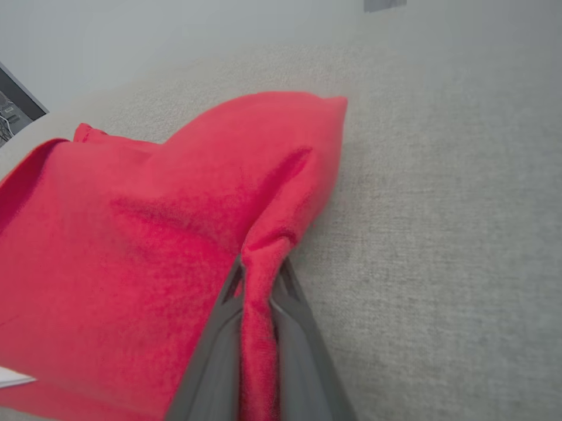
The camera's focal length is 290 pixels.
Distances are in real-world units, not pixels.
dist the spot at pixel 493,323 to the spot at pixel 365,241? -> They're about 4.6 centimeters apart.
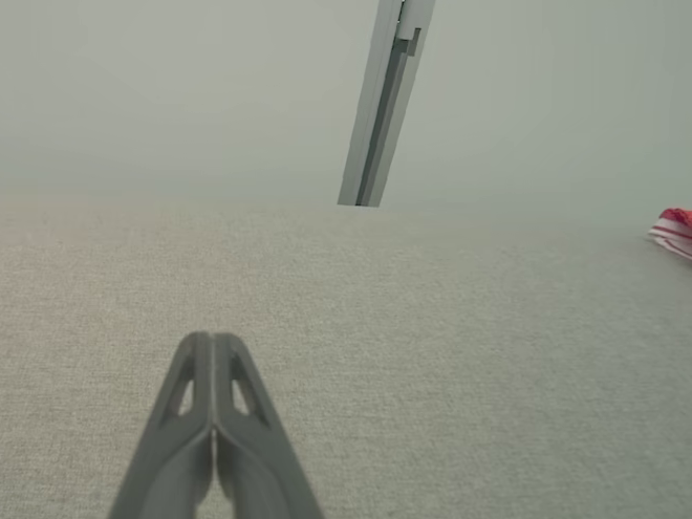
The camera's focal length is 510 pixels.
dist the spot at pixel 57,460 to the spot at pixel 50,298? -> They're about 12.1 centimeters apart.
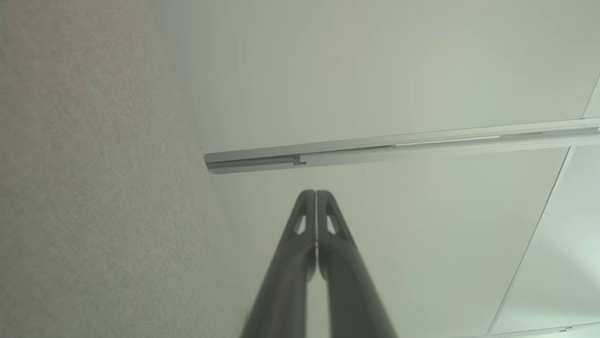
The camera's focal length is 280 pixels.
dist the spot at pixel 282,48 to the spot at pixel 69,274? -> They're about 53.5 centimeters apart.
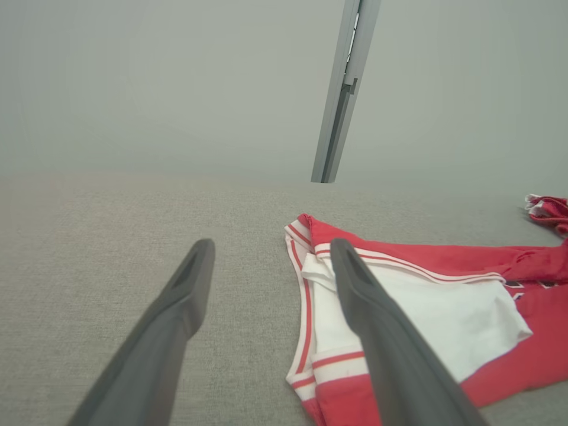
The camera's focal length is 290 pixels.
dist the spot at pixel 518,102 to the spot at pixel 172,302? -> They're about 96.5 centimeters apart.
